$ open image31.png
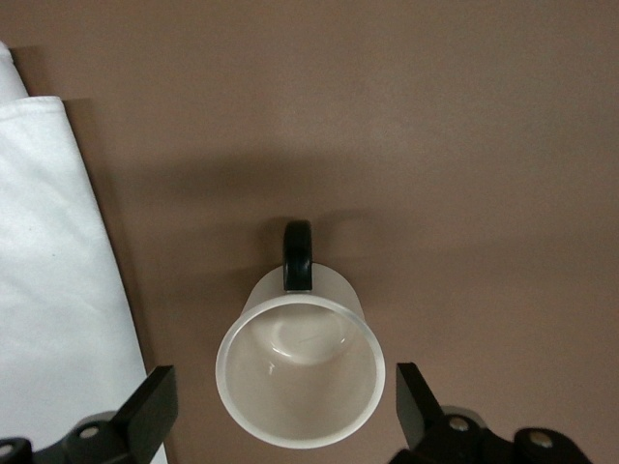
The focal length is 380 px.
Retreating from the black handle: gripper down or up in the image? Down
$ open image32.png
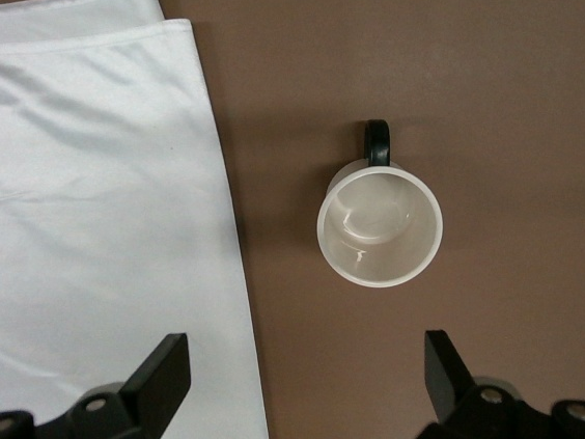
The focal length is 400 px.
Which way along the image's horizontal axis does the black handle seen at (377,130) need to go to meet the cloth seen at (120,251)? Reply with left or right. Left
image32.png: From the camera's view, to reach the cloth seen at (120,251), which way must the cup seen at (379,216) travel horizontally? Left
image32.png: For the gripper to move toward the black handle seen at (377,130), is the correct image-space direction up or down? Up
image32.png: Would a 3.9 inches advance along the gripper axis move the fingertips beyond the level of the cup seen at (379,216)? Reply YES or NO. NO
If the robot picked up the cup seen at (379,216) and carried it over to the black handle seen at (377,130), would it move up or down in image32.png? Up
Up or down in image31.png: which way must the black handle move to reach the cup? Down
